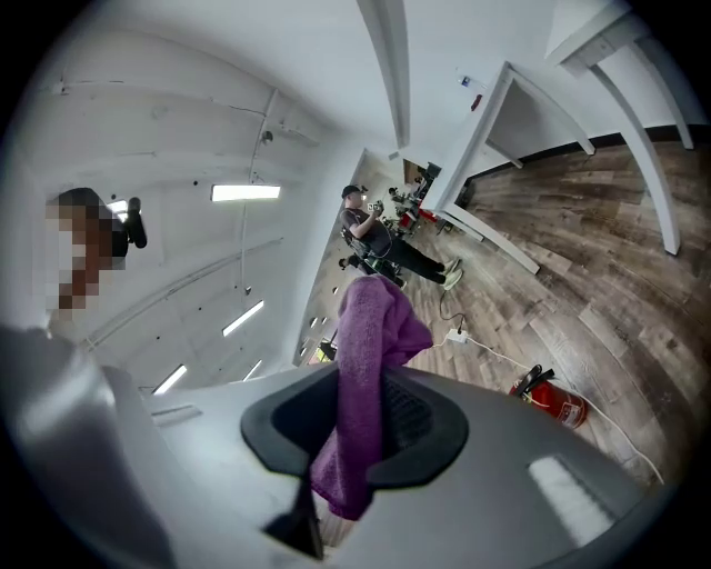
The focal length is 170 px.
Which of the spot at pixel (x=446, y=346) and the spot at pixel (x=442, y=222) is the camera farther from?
The spot at pixel (x=442, y=222).
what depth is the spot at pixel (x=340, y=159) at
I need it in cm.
290 centimeters.
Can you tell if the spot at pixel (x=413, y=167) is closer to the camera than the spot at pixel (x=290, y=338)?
Yes.
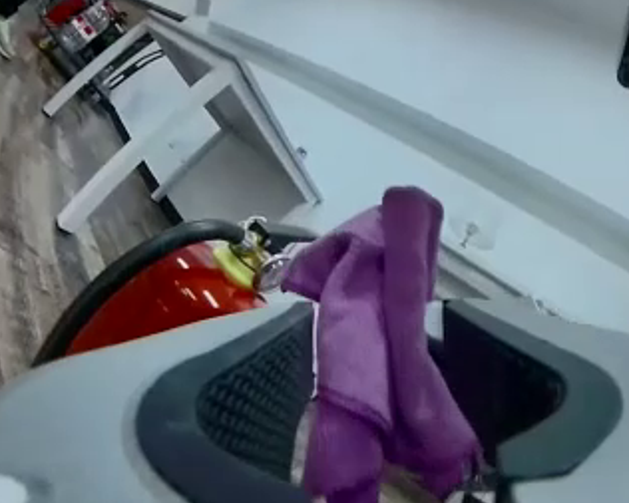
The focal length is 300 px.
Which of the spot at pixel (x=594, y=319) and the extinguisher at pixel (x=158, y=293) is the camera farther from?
The spot at pixel (x=594, y=319).
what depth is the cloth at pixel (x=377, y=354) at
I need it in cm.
13 centimeters.
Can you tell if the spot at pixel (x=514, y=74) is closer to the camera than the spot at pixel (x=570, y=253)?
No.
